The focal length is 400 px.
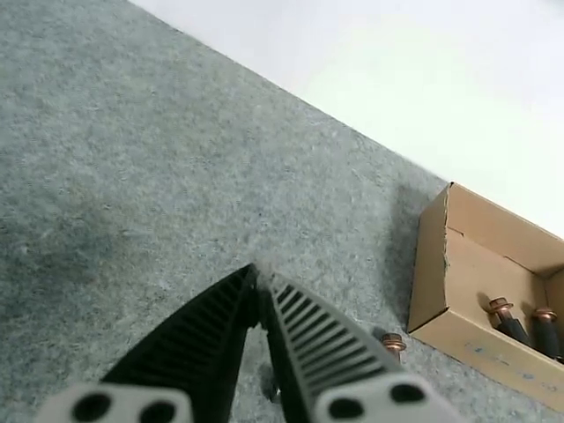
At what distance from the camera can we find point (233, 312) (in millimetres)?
107

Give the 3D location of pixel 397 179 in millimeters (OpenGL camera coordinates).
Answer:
(127, 35, -441)

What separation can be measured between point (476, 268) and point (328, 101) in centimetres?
24.1

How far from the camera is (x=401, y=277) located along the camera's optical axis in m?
0.35

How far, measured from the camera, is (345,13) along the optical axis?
40.1cm

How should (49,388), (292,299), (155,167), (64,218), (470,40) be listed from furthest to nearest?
(470,40), (155,167), (64,218), (49,388), (292,299)

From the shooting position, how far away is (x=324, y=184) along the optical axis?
0.40 meters

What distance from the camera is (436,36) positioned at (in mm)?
385

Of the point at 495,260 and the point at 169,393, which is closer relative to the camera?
the point at 169,393

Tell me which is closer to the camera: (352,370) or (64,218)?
(352,370)

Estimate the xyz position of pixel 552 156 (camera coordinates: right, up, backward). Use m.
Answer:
(0.282, 0.057, -0.416)

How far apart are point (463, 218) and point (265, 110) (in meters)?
0.23

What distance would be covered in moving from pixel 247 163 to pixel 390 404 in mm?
317

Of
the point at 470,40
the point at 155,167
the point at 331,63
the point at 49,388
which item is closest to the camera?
the point at 49,388

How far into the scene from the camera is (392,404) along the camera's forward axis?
73 mm

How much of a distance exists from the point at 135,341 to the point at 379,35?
0.35 metres

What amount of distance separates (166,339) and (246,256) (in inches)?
8.50

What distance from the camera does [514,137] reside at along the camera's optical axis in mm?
418

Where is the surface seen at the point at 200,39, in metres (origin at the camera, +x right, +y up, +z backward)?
(-0.098, 0.204, -0.473)

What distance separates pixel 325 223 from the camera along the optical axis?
36.2 centimetres

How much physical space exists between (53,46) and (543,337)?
52.4cm

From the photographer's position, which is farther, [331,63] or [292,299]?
[331,63]

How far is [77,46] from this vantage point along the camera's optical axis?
39.3 cm
